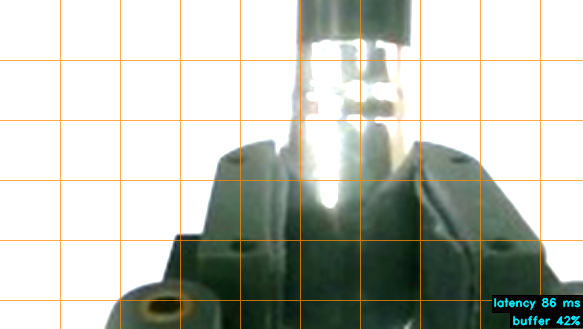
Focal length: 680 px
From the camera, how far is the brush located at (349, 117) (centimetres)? 7.7
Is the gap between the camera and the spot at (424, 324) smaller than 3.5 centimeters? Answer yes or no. no
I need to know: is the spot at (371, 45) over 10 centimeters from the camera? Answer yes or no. no
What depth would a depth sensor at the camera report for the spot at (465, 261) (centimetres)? 7.1
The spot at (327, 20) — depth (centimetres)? 7.6
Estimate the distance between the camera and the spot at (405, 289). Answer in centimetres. 8.3
